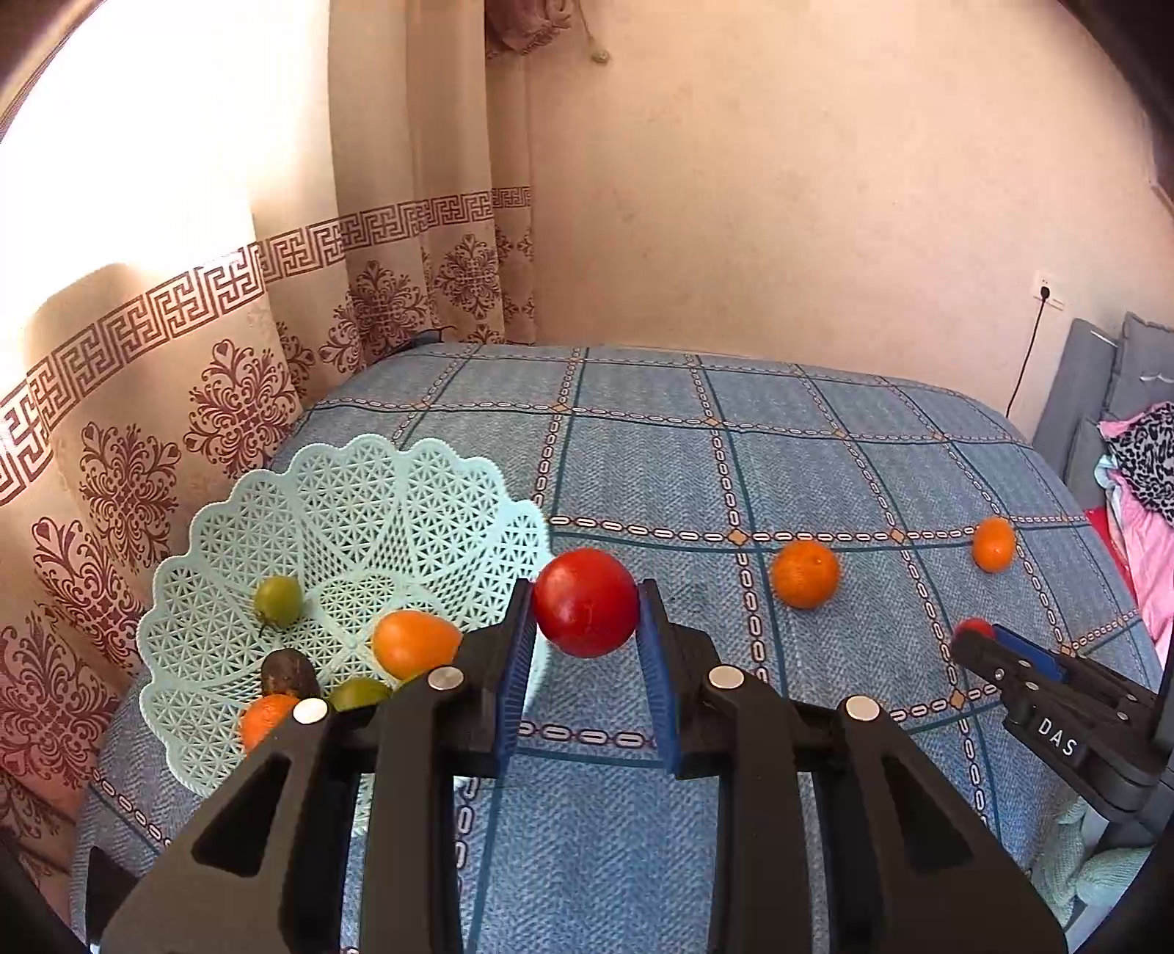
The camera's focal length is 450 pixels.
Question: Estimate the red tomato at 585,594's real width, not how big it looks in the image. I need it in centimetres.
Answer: 2.8cm or so.

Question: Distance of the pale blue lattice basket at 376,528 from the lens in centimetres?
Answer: 25.0cm, roughly.

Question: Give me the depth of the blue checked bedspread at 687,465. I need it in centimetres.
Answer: About 32.4cm from the camera.

